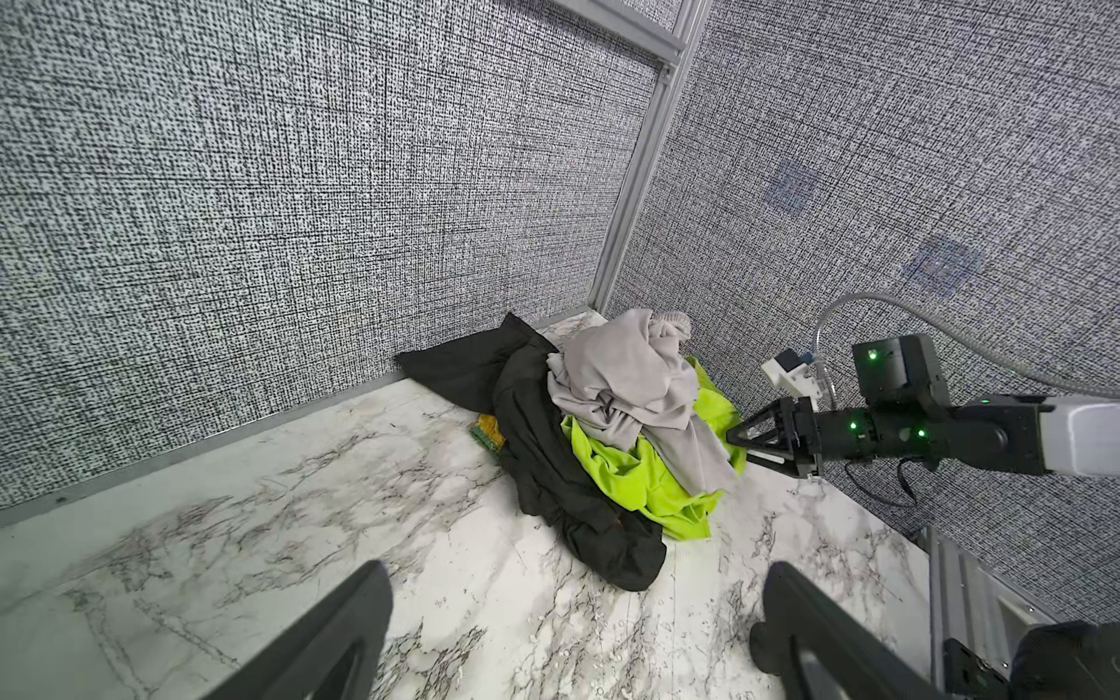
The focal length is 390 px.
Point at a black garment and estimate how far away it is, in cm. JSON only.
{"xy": [557, 489], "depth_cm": 44.3}
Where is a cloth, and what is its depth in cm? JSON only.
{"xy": [632, 475], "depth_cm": 43.4}
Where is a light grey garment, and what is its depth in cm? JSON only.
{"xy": [624, 382], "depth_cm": 45.3}
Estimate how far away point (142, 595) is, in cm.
30.9
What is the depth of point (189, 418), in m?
0.419
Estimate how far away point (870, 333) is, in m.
0.635
